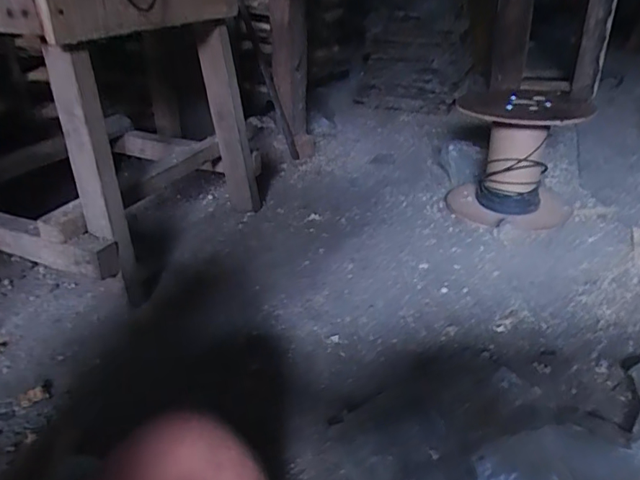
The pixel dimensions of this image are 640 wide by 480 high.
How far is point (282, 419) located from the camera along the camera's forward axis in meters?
0.693

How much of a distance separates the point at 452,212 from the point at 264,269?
1.587 ft

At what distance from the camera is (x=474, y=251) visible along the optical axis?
1.048 meters

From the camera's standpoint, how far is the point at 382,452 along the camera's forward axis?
2.099 ft

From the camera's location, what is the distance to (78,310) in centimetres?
88.8

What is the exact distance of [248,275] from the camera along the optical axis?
987mm

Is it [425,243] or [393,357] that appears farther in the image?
[425,243]

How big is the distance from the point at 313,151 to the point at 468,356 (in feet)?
3.035

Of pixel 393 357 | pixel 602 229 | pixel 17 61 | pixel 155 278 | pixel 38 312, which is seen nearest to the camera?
pixel 393 357

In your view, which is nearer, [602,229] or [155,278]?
[155,278]

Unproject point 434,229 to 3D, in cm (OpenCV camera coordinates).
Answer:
(25.8, -2.4, 113.7)

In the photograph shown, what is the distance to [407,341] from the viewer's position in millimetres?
830

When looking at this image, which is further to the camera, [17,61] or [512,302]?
[17,61]

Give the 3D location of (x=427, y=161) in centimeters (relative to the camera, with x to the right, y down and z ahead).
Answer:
(32.3, -23.7, 151.3)

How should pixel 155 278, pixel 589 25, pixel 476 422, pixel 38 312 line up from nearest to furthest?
pixel 476 422 < pixel 38 312 < pixel 155 278 < pixel 589 25

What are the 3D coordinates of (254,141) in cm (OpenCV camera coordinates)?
(-20.2, -30.1, 154.1)

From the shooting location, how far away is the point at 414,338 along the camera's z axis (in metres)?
0.837

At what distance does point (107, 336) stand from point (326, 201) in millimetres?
622

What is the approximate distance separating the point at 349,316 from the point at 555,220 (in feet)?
1.897

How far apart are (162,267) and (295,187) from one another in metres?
0.475

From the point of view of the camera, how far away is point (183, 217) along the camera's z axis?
1273mm

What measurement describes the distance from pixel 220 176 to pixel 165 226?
191mm

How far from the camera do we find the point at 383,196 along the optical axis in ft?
4.340
